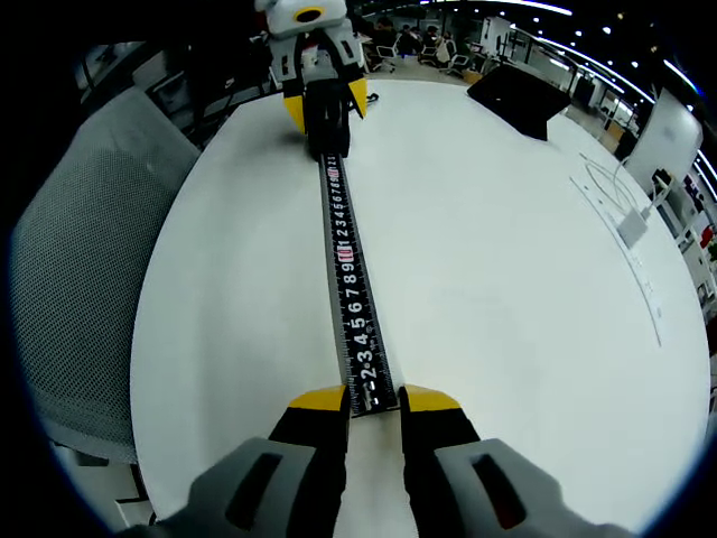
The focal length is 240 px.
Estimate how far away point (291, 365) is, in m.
0.133
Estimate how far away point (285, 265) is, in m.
0.169
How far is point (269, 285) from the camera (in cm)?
16.1
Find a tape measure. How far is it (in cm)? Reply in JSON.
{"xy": [356, 331], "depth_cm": 13.6}
